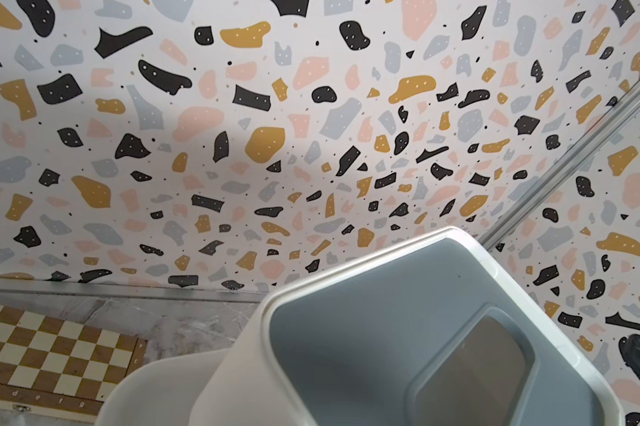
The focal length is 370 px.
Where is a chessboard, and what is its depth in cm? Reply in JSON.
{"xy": [12, 358], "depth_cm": 49.1}
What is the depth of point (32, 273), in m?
0.606
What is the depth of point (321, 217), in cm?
71.4
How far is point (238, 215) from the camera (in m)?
0.649
